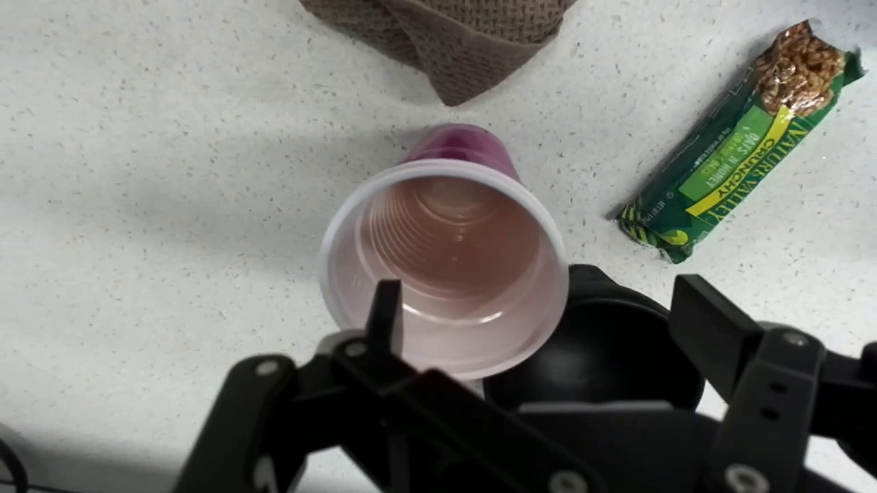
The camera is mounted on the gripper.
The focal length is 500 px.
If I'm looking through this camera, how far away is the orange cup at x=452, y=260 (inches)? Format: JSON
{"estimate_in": 9.4}
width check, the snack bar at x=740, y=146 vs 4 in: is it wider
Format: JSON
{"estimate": false}
